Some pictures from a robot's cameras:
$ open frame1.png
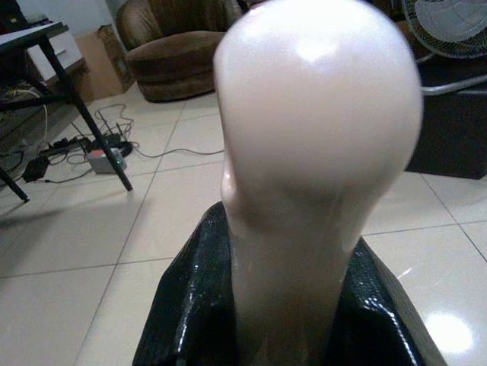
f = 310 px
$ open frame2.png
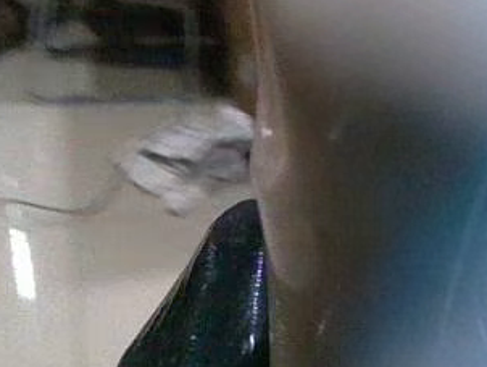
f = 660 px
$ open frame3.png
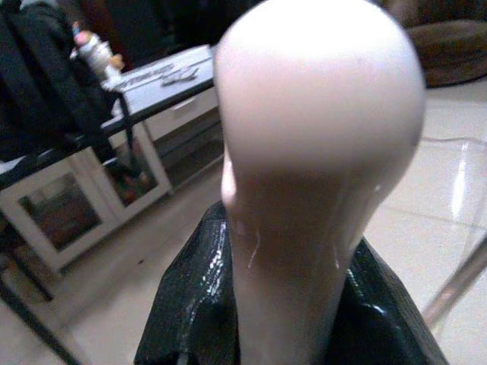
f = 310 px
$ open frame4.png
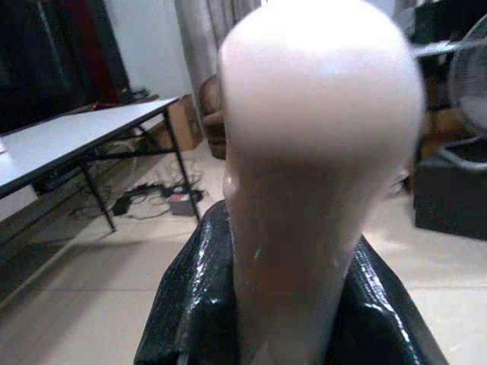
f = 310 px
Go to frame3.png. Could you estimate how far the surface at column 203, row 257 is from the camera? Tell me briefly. 6.2 centimetres, roughly.
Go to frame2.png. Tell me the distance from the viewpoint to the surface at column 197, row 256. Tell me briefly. That's 7.7 centimetres.
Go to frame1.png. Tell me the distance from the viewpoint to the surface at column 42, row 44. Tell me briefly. That's 91.6 centimetres.
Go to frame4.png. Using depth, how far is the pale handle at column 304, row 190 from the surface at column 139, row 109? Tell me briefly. They're about 122.9 centimetres apart.
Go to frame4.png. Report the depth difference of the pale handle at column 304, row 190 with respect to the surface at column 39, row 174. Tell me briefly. I'd say -65.4 centimetres.
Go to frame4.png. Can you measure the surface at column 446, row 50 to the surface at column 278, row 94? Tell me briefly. About 118.0 centimetres apart.
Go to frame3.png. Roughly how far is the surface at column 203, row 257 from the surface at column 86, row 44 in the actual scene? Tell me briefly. I'd say 85.1 centimetres.
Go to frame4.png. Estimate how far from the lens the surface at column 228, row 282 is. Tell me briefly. I'd estimate 6.0 centimetres.
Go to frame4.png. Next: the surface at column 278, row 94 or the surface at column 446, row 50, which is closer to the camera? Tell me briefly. The surface at column 278, row 94, it seems.
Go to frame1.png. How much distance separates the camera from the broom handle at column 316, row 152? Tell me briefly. Close to 5.9 centimetres.
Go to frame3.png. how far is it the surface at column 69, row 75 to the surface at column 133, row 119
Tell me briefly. 17.5 centimetres
